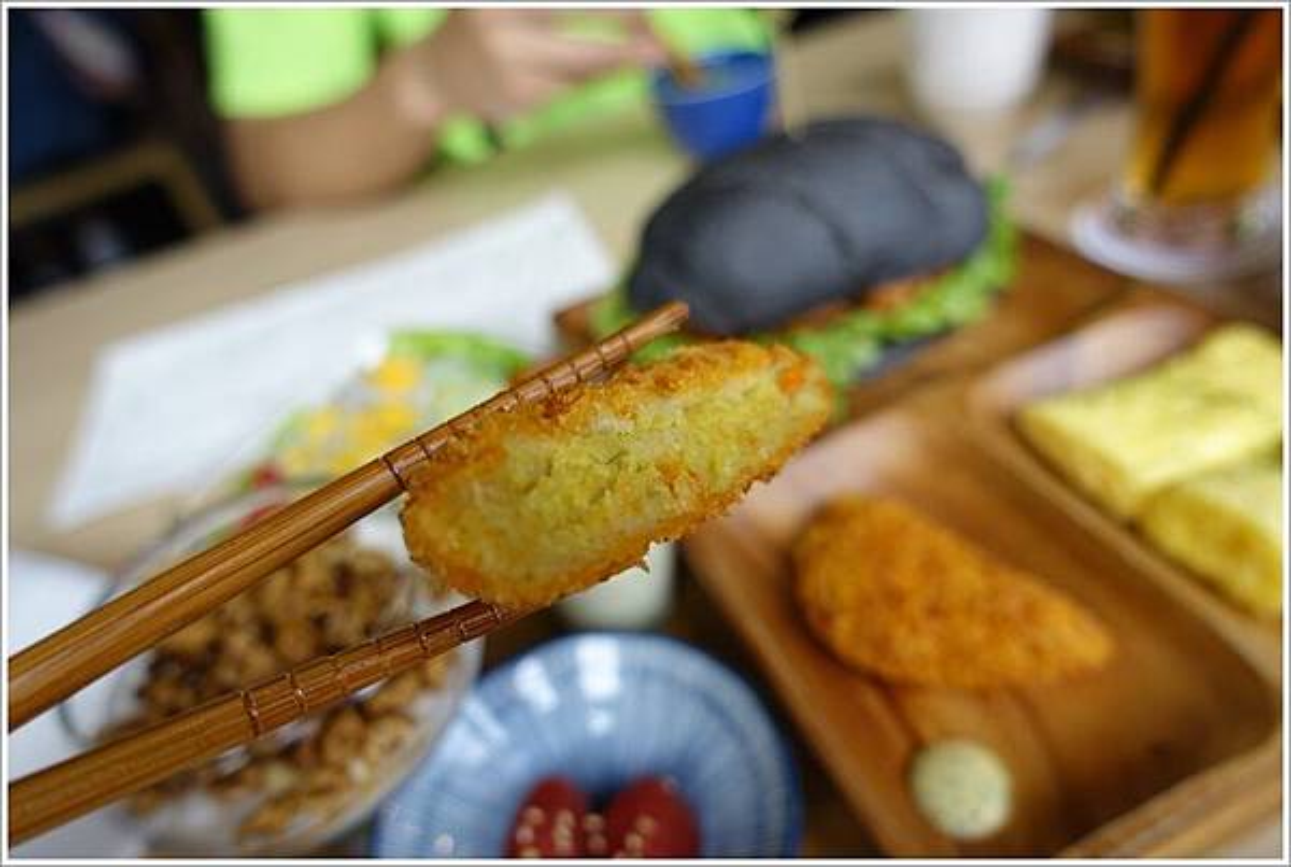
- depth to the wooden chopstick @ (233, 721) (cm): 22
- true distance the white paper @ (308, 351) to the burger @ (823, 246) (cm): 20
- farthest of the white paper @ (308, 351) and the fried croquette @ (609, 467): white paper
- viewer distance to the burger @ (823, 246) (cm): 41
